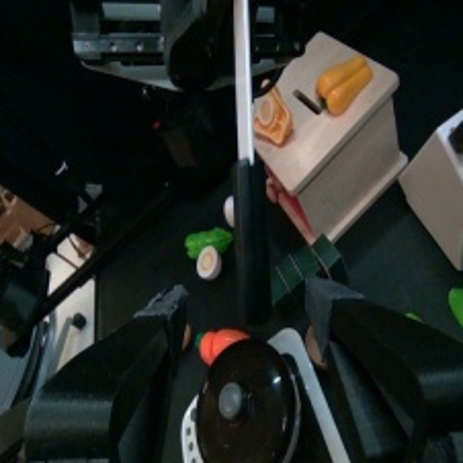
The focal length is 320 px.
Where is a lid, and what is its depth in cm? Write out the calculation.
Location: (246, 404)
Opposite edges: (197, 415), (296, 415)
Apparent size = 296 − 197 = 99 px
Real size ≈ 10.3 cm
Distance = focal length × real size ÷ apparent size = 320 × 10.3 ÷ 99 = 33.3 cm
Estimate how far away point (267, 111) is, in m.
0.41
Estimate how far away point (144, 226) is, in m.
0.67
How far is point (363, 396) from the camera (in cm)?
11.1
